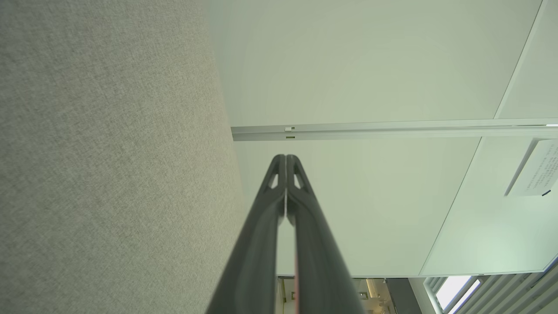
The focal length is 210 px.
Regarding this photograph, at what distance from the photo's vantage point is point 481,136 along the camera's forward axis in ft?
2.37

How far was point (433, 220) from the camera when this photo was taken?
93.5cm

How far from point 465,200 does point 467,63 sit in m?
0.58

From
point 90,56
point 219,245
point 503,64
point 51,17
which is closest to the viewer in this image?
point 51,17

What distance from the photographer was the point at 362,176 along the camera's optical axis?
2.860 feet

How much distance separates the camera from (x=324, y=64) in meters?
0.68

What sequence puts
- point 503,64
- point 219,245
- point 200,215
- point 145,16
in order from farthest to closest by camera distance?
1. point 503,64
2. point 219,245
3. point 200,215
4. point 145,16

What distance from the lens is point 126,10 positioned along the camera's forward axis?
17.9 cm

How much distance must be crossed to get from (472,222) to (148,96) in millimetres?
1287

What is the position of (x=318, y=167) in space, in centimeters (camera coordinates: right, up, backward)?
(16.0, -8.2, -88.4)

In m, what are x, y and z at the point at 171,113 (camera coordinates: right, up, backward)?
(-0.125, 0.040, -0.243)

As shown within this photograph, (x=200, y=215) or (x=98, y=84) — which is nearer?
(x=98, y=84)

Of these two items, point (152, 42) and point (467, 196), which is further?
point (467, 196)

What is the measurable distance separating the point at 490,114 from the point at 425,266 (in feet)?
2.76

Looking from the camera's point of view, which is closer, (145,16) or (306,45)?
(145,16)

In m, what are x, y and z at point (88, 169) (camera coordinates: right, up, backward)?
(-0.138, -0.016, -0.146)

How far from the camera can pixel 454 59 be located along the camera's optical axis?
0.62m

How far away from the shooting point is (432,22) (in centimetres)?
58.0

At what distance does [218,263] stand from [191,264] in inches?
3.85

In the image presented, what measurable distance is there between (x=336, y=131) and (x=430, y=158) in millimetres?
372

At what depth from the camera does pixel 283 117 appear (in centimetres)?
79.5

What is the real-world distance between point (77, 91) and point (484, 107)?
0.99 m

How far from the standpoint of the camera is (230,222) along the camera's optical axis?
429 millimetres
